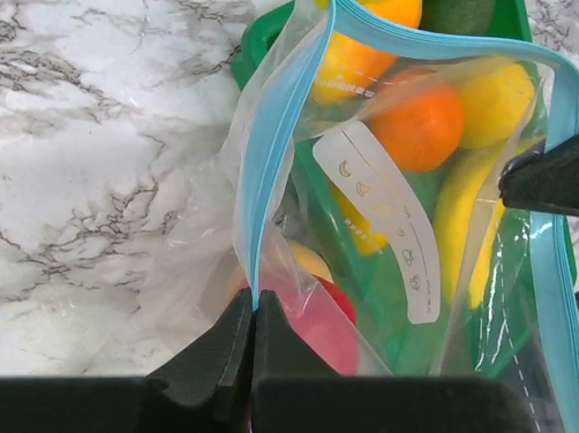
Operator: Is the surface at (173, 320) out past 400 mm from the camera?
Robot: nope
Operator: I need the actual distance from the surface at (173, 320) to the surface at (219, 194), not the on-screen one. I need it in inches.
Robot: approx. 3.8 in
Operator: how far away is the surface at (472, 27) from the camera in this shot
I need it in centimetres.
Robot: approx. 34.5 cm
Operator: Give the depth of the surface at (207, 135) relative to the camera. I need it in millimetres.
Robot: approx. 312 mm
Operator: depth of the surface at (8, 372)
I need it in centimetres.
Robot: approx. 26.3 cm
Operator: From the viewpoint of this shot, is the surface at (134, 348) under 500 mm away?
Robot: yep
